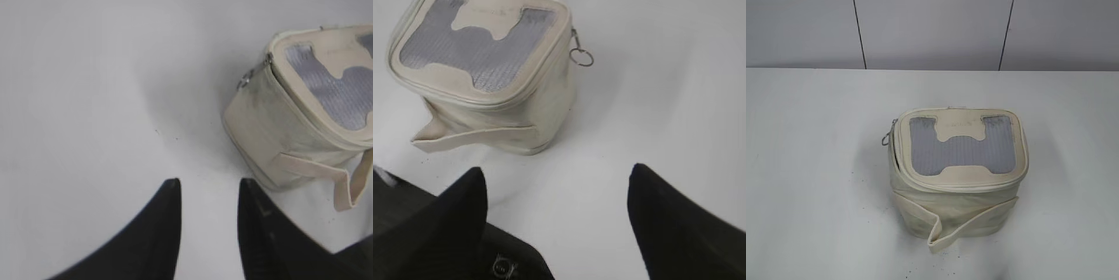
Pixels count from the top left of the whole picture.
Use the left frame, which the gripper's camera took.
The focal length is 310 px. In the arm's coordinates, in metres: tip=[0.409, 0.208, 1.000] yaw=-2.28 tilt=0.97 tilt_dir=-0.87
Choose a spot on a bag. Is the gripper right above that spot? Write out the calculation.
Bag: at (272, 128)
Spot straight below the gripper: (151, 278)
Gap right in the image ≈ 0.103 m
Gap up in the image ≈ 0.132 m
Image right, in the arm's axes = (cos(yaw), sin(yaw)) = (cos(-2.28), sin(-2.28)) = (-0.651, -0.759)
Image up, in the arm's axes = (-sin(yaw), cos(yaw)) = (0.759, -0.651)
Move = gap right * image right + gap up * image up = 0.103 * (-0.651, -0.759) + 0.132 * (0.759, -0.651) = (0.033, -0.164) m
New position = tip + move = (0.409, 0.208) + (0.033, -0.164) = (0.442, 0.044) m
Length of the move = sqrt(0.033^2 + (-0.164)^2) = 0.167 m
Lined up (within 0.02 m)? 0.167 >= 0.02, so no
